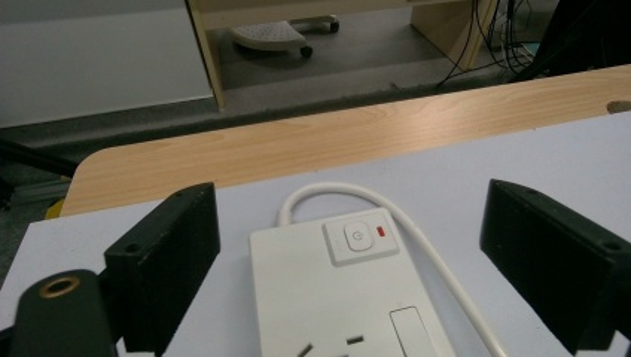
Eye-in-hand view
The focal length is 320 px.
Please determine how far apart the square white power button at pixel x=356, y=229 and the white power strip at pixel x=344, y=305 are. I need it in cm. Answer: approx 4.4 centimetres
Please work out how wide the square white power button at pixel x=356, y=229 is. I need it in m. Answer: Maybe 0.014 metres.
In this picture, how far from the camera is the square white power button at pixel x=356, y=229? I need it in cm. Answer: That's 18.6 centimetres.
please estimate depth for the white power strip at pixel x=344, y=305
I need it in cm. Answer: Roughly 15.9 centimetres from the viewpoint.
